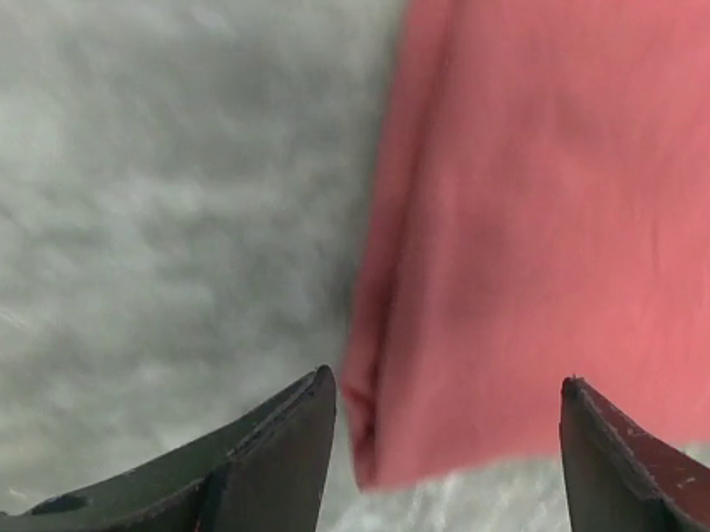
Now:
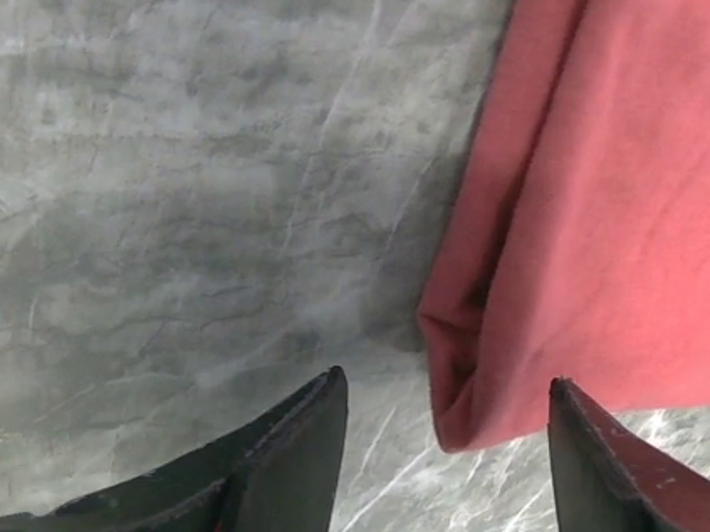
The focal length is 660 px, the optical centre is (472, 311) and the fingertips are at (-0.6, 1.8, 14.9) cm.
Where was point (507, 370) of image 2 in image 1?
[406, 424]
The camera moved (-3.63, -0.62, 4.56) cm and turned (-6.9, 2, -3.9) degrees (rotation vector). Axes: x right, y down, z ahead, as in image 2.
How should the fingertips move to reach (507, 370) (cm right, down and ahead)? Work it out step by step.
In image 1: (406, 424)
Lens distortion: small
Corrected for the turn = (406, 424) rotated by (6.9, -2, 3.9) degrees = (379, 338)
Disparity in x = 379 - 507 = -128 px
Pixels from centre = 379 - 472 = -93 px
Depth = (focal length * move right - pixels from centre * move ahead) / disparity = (660 * (-3.63) - (-93) * 4.56) / (-128) = (-2395.8 - (-424.08)) / (-128) = -1971.72 / (-128) = 15.4 cm
Right of the camera = (x - centre x) * depth / focal length = (507 - 472) * 15.4 / 660 = 0.8 cm
Down from the camera = (y - centre y) * depth / focal length = (370 - 311) * 15.4 / 660 = 1.4 cm
From the fingertips = (right, down, depth) - fingertips = (0.8, 1.4, 15.4) - (-0.6, 1.8, 14.9) = (1.4, -0.4, 0.5) cm
Would closing now pinch that exact spot? maybe
